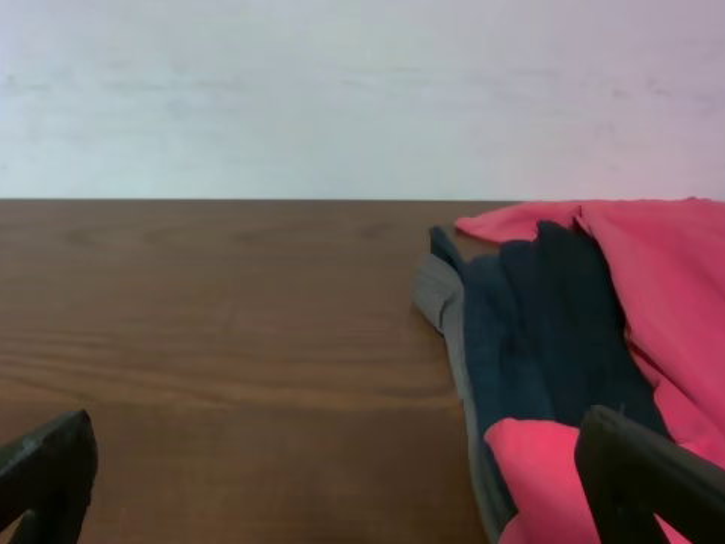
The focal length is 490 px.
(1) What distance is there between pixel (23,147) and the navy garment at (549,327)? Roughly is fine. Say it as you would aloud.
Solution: six hundred nineteen millimetres
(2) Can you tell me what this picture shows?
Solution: Crumpled bright pink and dark navy cloth with a grey edge lies on the right side of a brown wood-grain surface, with a pale whitish area behind it and two black gripper fingers at the lower corners.
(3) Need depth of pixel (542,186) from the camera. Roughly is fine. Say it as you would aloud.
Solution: five hundred eighty-eight millimetres
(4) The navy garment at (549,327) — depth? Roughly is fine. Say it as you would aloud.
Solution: three hundred sixty-seven millimetres
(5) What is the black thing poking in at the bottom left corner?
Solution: a gripper finger
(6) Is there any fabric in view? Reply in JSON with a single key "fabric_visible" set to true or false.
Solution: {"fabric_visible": true}
